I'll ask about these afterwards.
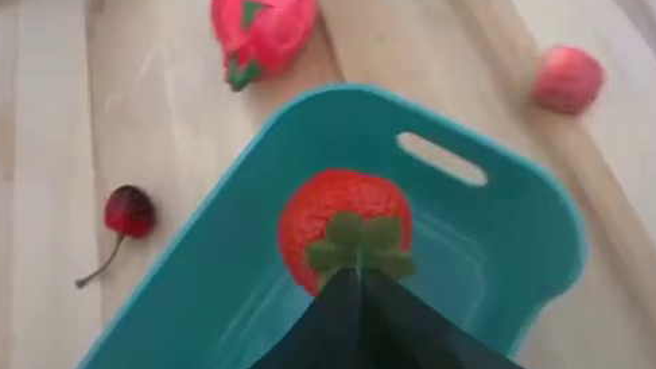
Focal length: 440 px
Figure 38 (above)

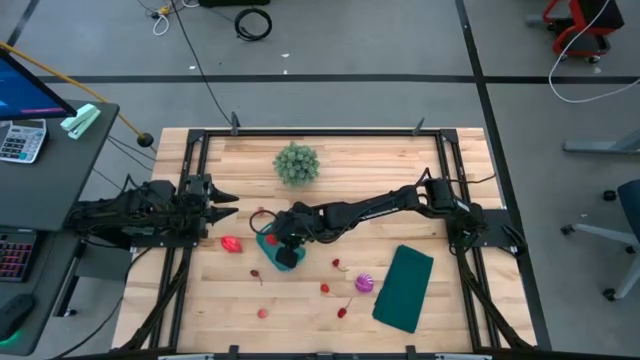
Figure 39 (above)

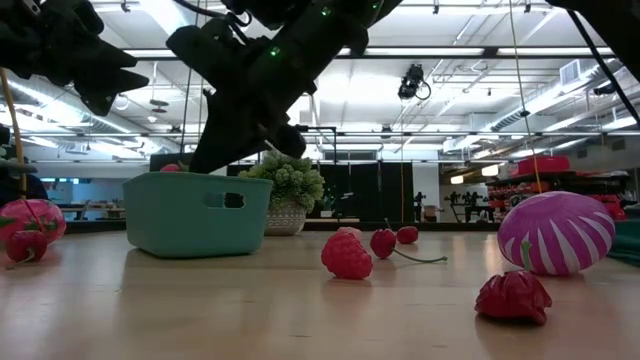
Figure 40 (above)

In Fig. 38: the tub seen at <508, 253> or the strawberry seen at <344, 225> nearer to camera The strawberry.
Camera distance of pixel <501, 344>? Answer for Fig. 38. ~14.1 cm.
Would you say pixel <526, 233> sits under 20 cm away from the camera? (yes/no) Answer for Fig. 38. Yes.
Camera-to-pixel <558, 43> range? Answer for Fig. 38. ~21.3 cm.
